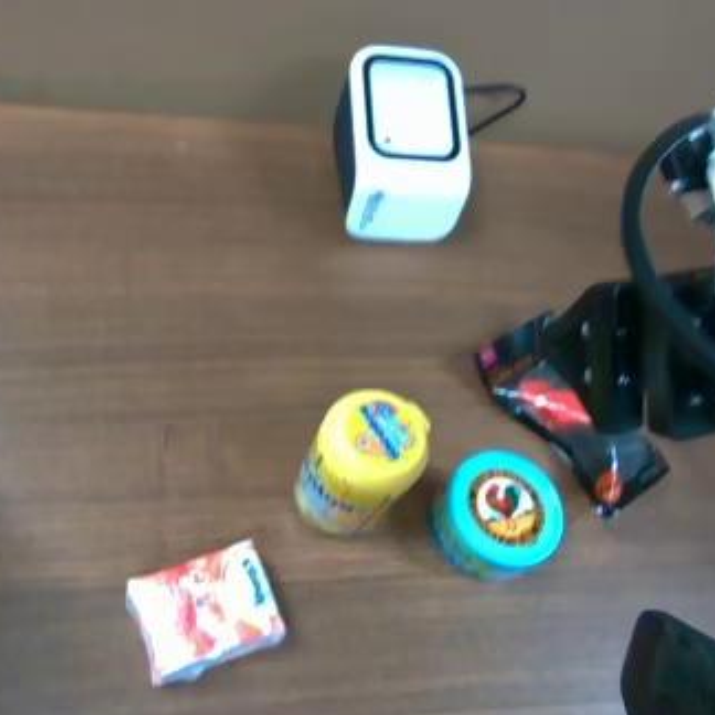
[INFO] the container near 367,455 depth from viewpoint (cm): 35.8
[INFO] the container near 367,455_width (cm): 5.2
